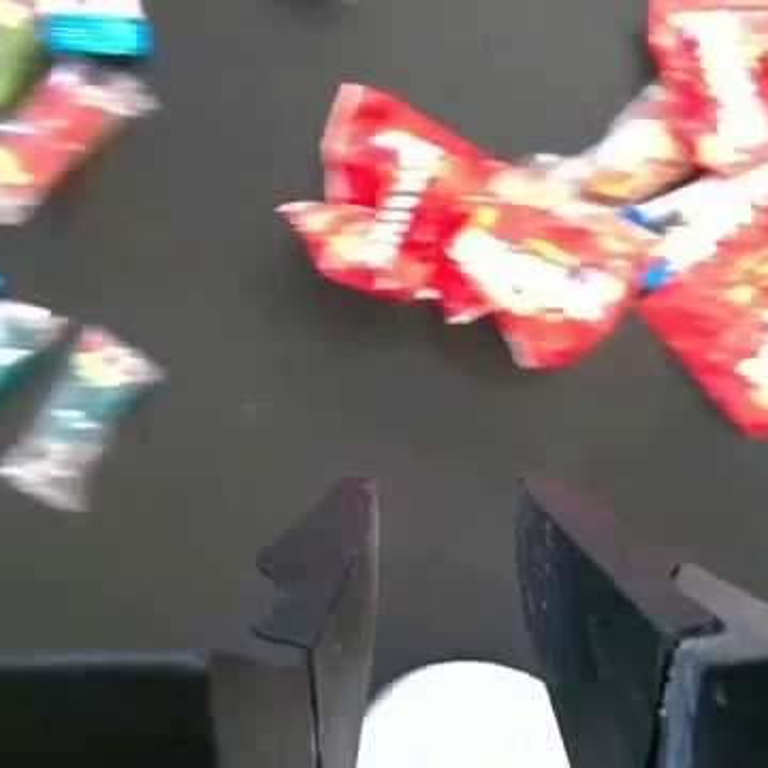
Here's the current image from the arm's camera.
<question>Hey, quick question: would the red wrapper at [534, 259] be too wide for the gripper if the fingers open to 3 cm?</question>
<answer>Yes</answer>
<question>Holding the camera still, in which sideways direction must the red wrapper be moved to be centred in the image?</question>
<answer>Left</answer>
